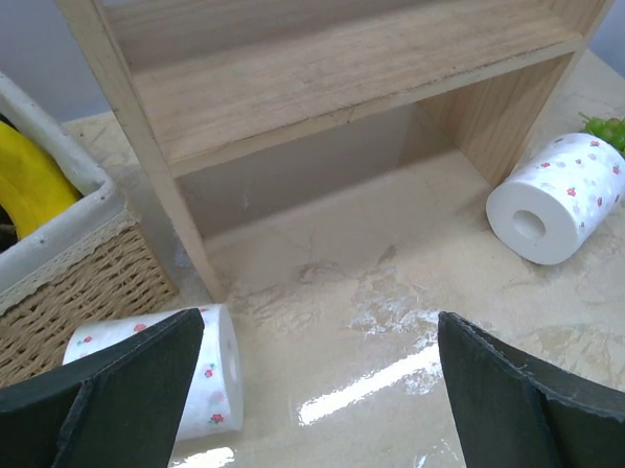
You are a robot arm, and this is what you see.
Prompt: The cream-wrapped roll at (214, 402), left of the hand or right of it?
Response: left

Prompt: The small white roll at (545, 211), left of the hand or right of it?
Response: right

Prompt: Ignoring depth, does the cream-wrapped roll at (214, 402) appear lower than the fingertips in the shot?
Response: yes

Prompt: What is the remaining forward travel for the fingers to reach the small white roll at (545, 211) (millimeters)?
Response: about 235mm

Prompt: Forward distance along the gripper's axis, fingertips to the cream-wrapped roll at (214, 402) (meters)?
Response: about 0.041m

